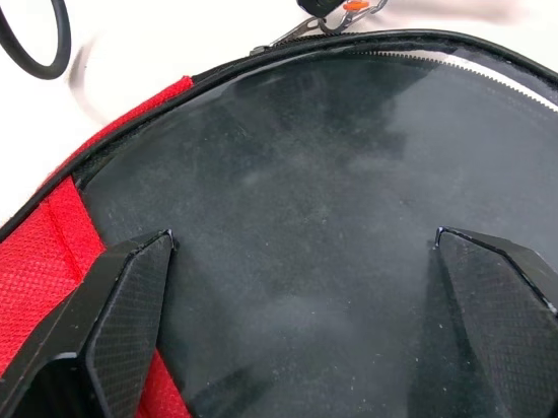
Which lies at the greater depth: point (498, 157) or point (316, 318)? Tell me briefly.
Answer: It's point (498, 157).
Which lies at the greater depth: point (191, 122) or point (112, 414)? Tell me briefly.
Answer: It's point (191, 122).
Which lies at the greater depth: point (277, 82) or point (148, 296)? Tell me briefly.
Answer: It's point (277, 82).
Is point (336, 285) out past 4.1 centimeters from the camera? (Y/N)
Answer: Y.
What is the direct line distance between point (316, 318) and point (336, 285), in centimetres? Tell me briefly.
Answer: Approximately 1.0 centimeters.
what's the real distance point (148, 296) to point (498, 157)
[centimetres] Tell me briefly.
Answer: Best guess: 10.7 centimeters.
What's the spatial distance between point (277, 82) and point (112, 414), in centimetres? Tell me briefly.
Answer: approx 10.4 centimeters
